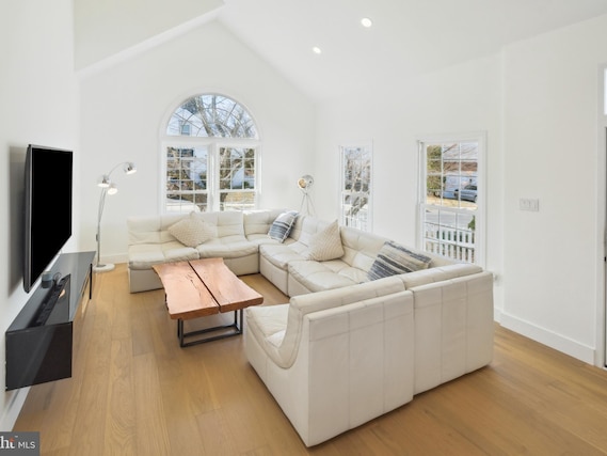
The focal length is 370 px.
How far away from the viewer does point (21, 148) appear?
241cm

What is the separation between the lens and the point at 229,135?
22.1 feet

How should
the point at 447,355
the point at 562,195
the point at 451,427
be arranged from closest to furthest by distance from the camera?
the point at 451,427 < the point at 447,355 < the point at 562,195

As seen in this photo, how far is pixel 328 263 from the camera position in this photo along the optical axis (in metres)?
4.46

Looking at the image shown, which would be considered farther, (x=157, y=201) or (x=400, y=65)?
(x=157, y=201)

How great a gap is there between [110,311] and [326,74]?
4.64 meters

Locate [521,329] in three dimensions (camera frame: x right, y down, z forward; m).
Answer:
(2.09, 0.97, 3.53)

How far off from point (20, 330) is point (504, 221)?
3986mm

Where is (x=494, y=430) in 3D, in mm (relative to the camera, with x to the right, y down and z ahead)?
(1136, 1205, 2190)

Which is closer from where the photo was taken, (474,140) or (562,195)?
(562,195)

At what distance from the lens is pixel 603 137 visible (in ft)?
9.24

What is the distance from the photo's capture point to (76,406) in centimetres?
244

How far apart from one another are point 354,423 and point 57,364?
1.79 metres

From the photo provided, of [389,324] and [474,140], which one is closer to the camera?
[389,324]

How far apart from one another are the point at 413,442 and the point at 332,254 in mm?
2589

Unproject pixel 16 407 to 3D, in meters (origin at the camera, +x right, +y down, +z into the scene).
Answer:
(-1.77, 1.11, 2.30)

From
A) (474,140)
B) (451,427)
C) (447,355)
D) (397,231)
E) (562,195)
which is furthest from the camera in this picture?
(397,231)

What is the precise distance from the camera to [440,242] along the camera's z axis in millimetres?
4607

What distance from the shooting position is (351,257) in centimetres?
442

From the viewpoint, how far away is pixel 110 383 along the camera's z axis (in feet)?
8.85

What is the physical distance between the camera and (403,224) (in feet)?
16.6

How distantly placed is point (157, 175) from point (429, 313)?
511 cm

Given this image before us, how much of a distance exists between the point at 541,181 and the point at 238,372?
308cm
